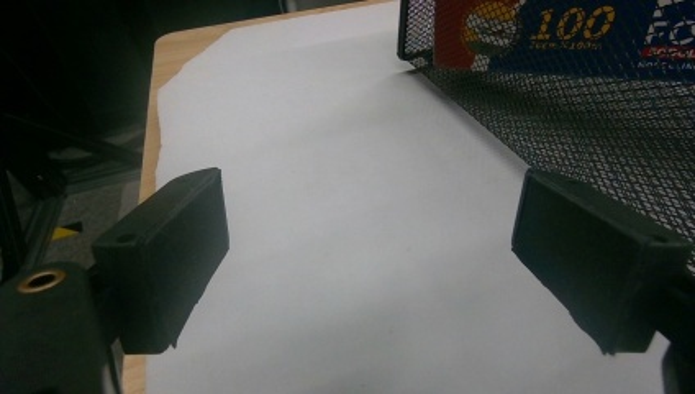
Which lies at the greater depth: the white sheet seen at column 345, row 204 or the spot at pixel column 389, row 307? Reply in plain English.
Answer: The white sheet seen at column 345, row 204, it's more distant.
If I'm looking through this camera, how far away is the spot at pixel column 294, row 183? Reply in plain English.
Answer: It's about 20.0 centimeters away.
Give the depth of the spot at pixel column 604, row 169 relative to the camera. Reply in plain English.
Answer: It's about 19.0 centimeters away.
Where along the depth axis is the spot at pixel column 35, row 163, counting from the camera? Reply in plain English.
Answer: The depth is 106.6 centimeters.
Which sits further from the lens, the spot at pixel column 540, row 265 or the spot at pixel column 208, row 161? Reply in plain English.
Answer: The spot at pixel column 208, row 161 is the farther one.
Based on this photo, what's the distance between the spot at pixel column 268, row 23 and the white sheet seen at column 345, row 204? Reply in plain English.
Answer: It's about 29.1 centimeters.
